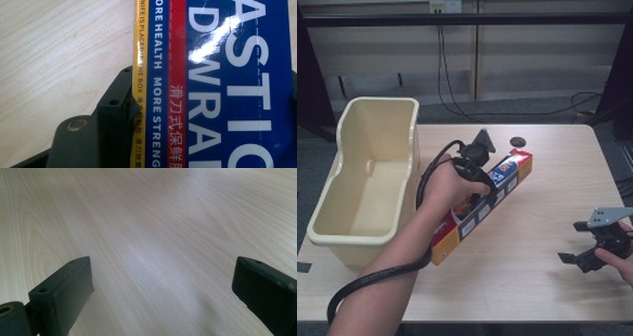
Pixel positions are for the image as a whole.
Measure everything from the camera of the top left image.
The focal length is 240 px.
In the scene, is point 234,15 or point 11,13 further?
point 11,13

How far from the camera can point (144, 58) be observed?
8.2 cm

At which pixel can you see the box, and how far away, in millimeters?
(233,17), 80 millimeters

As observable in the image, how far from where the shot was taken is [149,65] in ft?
0.267

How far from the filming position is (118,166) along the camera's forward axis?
79 mm

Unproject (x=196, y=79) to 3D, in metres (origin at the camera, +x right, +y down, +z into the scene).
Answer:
(0.017, -0.001, 0.079)

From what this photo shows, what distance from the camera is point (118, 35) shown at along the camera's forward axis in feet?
0.712

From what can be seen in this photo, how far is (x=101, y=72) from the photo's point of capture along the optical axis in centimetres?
21.9

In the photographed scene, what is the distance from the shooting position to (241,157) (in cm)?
7.5

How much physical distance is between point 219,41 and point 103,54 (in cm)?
15.3

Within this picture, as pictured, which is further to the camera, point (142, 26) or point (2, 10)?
point (2, 10)

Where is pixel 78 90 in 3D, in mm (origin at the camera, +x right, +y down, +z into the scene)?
(-61, 5, 219)

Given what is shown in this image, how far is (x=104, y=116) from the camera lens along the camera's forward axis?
0.245ft

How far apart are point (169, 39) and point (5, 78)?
18.3cm

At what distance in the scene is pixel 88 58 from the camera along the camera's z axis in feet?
0.711

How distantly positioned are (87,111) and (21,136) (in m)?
0.057

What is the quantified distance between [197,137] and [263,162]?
0.024 metres
